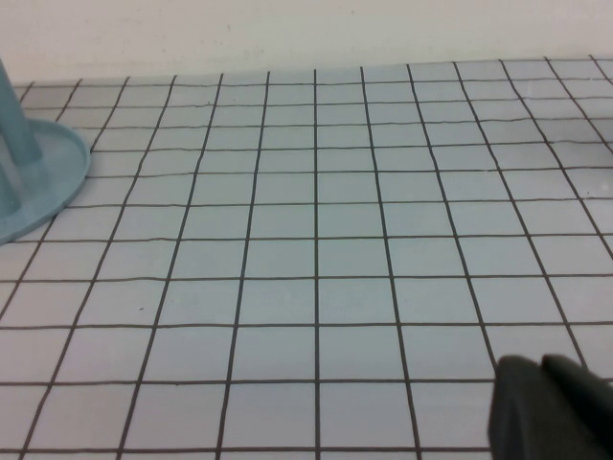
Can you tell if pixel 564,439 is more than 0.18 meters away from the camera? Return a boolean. False
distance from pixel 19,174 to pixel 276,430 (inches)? 11.1
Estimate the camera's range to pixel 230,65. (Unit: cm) 54.7
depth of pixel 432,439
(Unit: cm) 27.4
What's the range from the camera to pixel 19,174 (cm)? 42.8
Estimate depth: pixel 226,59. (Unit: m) 0.543
